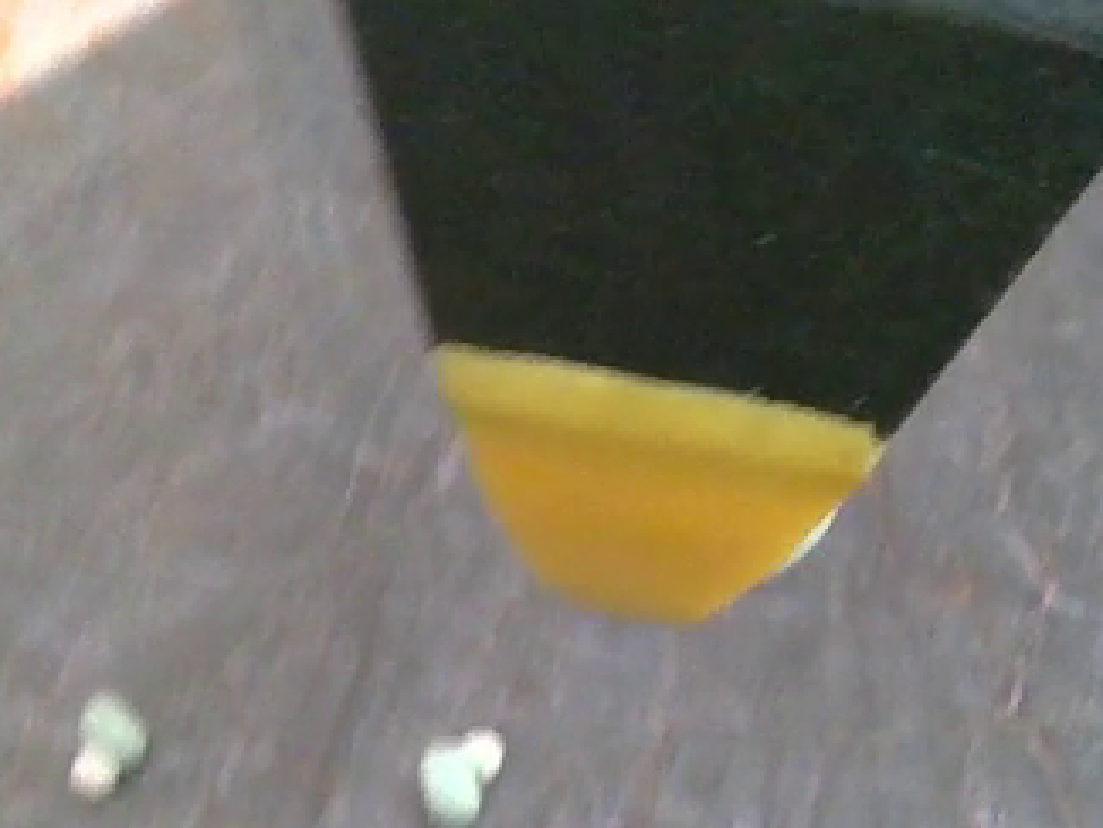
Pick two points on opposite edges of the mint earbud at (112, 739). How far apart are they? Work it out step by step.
Real size ~ 2.7 cm
Opposite edges: (101, 797), (121, 698)
Size in pixels = sqrt((121 - 101)**2 + (797 - 698)**2) = 101 px
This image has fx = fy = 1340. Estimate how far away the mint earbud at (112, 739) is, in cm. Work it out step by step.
Distance from the camera = focal length * real size / size in pixels = 1340 * 2.7 / 101 = 35.8 cm
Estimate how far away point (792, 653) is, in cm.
37.0
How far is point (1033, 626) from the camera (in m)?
0.370
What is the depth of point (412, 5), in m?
0.089
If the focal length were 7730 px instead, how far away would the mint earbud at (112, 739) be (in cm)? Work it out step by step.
Distance from the camera = focal length * real size / size in pixels = 7730 * 2.7 / 101 = 206.6 cm
